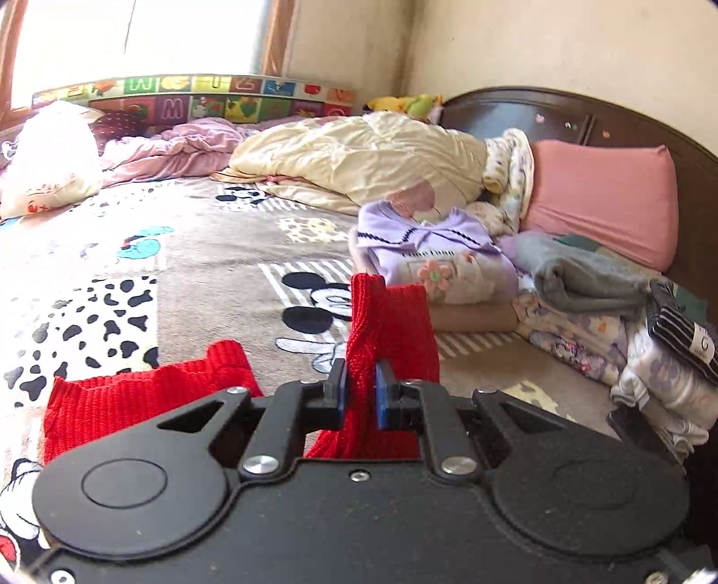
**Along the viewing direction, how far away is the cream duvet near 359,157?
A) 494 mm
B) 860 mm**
B) 860 mm

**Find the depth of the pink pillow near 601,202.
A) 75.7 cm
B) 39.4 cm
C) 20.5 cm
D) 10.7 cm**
A) 75.7 cm

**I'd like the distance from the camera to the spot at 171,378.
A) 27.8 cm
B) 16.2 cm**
A) 27.8 cm

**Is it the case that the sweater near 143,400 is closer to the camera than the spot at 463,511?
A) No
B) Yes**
A) No

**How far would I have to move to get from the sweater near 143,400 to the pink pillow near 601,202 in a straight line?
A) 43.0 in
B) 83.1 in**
A) 43.0 in

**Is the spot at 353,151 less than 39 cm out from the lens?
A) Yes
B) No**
B) No

